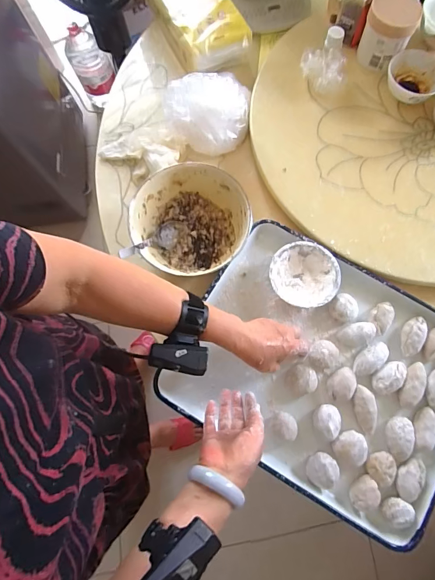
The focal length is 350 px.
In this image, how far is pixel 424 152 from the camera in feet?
2.086

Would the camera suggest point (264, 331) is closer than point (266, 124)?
Yes

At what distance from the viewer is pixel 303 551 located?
3.813 ft

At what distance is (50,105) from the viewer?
5.046 ft

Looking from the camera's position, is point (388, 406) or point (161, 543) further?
point (388, 406)

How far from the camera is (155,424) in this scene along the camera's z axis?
4.102ft

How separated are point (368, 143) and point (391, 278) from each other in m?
0.277

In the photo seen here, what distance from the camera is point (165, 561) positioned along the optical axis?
32.9cm

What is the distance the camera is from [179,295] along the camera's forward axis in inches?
17.38

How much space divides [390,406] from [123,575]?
1.423 feet

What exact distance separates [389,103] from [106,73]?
1.298 meters

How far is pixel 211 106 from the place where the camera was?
2.079 feet

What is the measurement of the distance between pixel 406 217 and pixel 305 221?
19.1 centimetres

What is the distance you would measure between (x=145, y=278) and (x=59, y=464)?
0.198 m

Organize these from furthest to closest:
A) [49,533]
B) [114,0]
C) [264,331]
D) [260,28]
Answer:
[114,0] > [260,28] > [264,331] > [49,533]

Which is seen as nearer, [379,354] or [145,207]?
[379,354]

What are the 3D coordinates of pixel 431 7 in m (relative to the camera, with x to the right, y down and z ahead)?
(0.444, -0.585, 0.644)

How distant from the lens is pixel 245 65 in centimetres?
73.8

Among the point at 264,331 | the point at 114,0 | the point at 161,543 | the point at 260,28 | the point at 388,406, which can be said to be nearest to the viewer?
the point at 161,543

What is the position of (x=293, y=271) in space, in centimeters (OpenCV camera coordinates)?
(14.4, -3.6, 62.8)

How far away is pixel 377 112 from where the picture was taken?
665 mm

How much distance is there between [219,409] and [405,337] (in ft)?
1.085

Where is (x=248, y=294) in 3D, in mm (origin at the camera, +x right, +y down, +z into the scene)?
(62, 5, 626)
